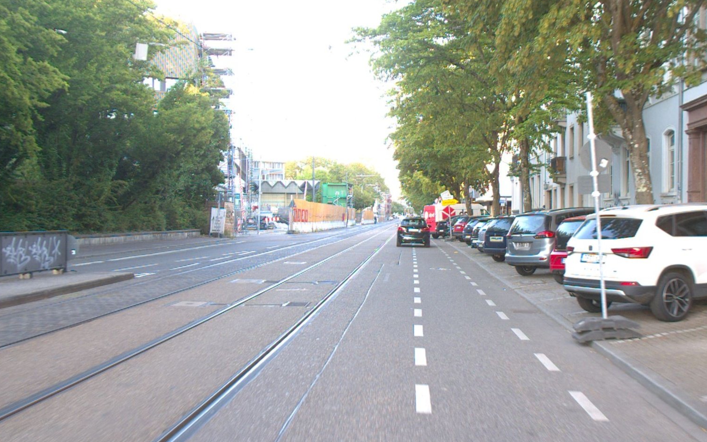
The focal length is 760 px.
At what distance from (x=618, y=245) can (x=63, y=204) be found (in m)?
30.2

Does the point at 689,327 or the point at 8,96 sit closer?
the point at 689,327

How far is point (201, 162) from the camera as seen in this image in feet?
177

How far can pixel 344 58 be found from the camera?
3012 centimetres

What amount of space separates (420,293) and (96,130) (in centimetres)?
2441

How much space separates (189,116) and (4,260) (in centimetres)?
2545

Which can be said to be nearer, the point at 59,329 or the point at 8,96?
the point at 59,329

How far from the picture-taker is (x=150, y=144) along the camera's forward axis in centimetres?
4146

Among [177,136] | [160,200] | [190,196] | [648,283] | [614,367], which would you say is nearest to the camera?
[614,367]

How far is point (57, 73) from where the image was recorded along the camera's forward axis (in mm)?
26545

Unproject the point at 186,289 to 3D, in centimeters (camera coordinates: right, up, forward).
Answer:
(-327, -127, 1505)

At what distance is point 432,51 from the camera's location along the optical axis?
101 ft

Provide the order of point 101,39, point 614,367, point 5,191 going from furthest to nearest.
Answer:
point 101,39, point 5,191, point 614,367

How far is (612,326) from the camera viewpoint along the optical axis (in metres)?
9.37

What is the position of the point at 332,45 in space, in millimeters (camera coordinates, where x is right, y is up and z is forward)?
(-557, 4359, 19767)

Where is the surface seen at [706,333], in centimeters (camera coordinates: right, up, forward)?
(430, -130, 908)

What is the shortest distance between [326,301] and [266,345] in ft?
15.1

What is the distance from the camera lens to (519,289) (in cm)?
1602

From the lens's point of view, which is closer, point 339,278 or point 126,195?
point 339,278

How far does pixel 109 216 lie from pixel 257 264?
2012 centimetres

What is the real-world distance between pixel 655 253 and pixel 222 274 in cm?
1114

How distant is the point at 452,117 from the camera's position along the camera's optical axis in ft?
136

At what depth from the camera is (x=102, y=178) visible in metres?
42.0
